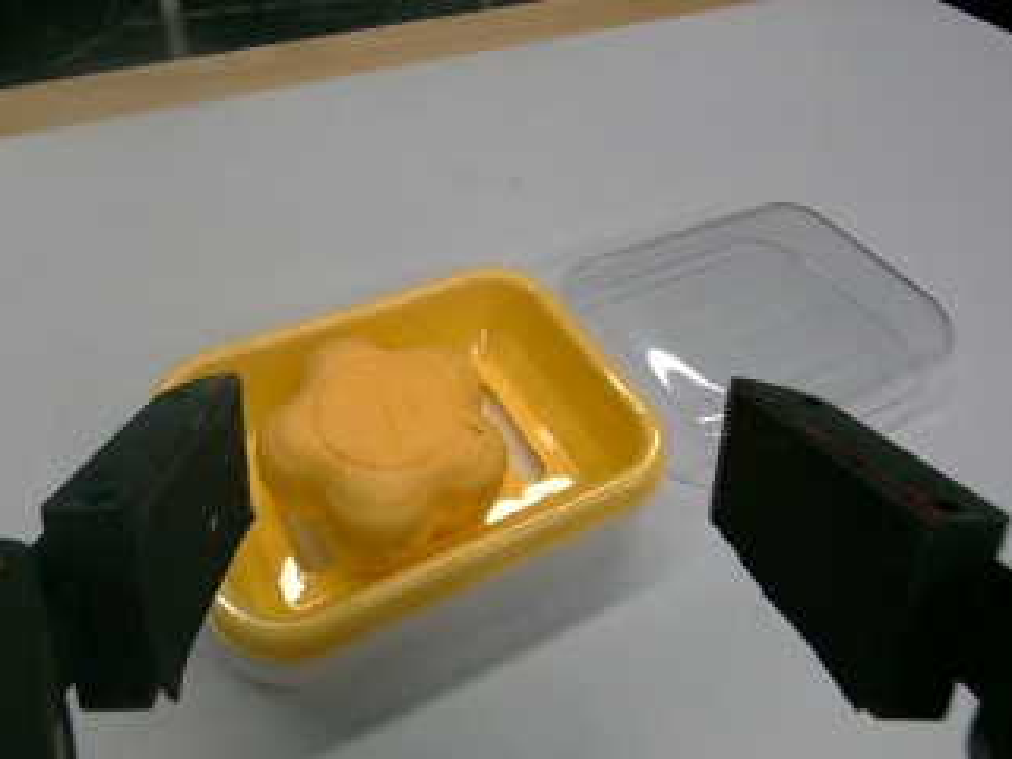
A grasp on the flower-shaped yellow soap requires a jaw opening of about 61 mm.
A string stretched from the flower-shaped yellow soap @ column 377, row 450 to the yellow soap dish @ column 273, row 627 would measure 47 mm.
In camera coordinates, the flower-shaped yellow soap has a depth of 168 mm.
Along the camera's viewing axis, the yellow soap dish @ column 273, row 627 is 150 mm out.
